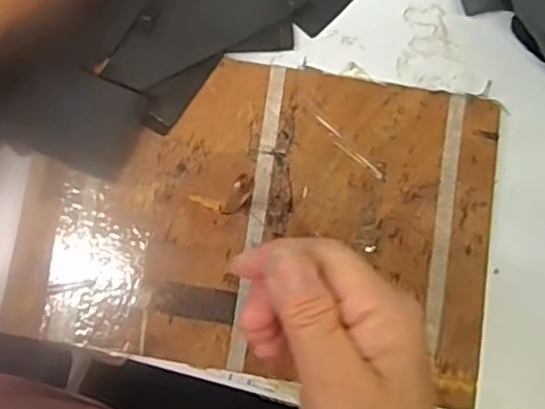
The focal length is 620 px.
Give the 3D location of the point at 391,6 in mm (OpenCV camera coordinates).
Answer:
(75, -127, 396)

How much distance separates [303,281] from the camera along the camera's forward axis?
0.827ft

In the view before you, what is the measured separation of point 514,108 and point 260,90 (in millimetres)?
160

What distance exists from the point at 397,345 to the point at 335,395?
1.13 inches

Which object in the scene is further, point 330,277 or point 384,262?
point 384,262

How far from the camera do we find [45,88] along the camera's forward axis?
0.352 m

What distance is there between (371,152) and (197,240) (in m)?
0.115

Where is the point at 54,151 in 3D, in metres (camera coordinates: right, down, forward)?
(-0.130, -0.031, 0.359)

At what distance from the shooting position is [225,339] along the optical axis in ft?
1.220

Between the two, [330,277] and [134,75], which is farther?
[134,75]

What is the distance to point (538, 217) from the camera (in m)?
0.409

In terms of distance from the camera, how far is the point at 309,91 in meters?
0.377

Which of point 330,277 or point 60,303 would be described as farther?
point 60,303

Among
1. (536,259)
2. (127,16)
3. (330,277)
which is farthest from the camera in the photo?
(536,259)

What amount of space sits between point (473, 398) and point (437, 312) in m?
0.049

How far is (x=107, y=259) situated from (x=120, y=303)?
0.083 ft

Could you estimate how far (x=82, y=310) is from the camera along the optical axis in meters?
0.363

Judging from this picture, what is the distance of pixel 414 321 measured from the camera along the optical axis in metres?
0.250

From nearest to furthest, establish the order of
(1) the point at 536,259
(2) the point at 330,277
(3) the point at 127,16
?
(2) the point at 330,277
(3) the point at 127,16
(1) the point at 536,259

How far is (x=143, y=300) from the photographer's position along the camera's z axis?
1.206ft

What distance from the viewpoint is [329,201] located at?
379 millimetres

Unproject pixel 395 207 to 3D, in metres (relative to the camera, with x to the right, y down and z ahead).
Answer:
(0.070, -0.001, 0.384)

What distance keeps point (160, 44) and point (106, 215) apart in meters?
0.106
